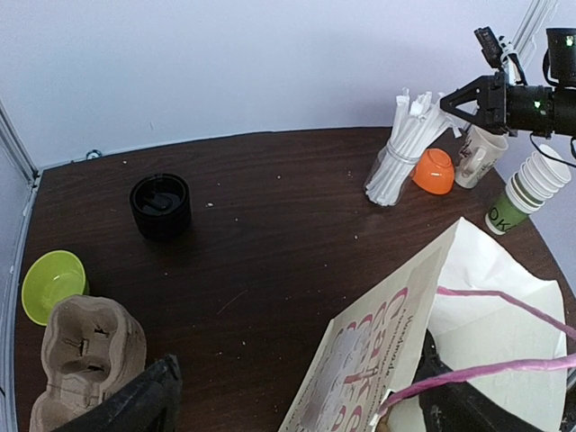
The point at (345, 320) or the point at (201, 224): which one is farther away from the camera?
Answer: the point at (201, 224)
830 mm — is the point at (299, 143) closer than that to the camera? Return a boolean.
Answer: true
Is the point at (362, 193) or is the point at (306, 385) the farther one from the camera?
Answer: the point at (362, 193)
Let me know the depth of the point at (104, 188).
Answer: 481 mm
What's the camera's distance to the point at (285, 51)?
Answer: 503 mm
